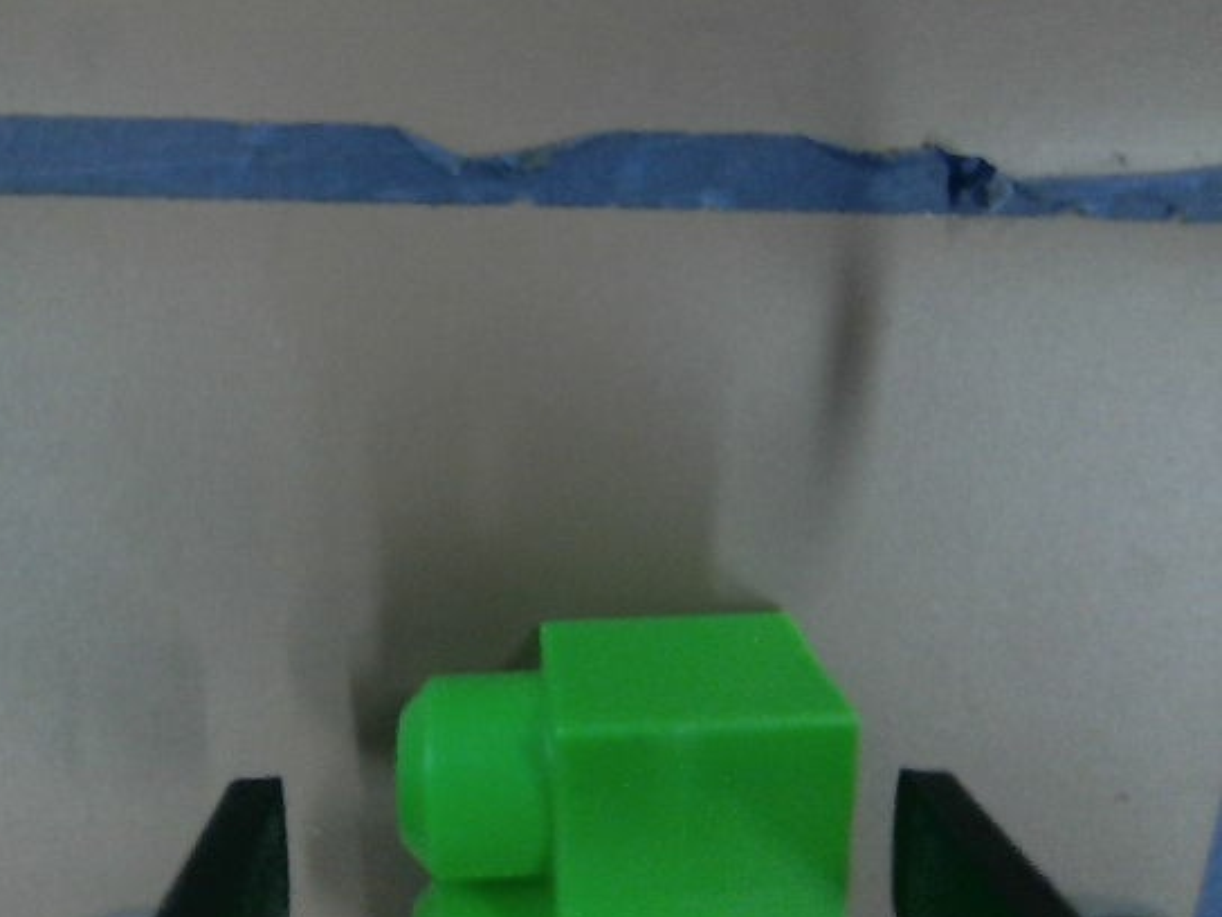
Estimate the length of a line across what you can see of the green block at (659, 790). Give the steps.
Real size ≈ 5.7 cm
Edge pixels: (400, 790), (852, 790)
Size in pixels = 852 - 400 = 452 px
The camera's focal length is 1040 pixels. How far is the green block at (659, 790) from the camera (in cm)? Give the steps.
Distance from the camera = focal length × real size / size in pixels = 1040 × 5.7 / 452 = 13.1 cm
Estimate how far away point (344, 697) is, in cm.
15.9
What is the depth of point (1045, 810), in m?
0.170
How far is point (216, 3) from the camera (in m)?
0.133
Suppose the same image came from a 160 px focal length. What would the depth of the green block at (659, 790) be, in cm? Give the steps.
Distance from the camera = focal length × real size / size in pixels = 160 × 5.7 / 452 = 2.0 cm
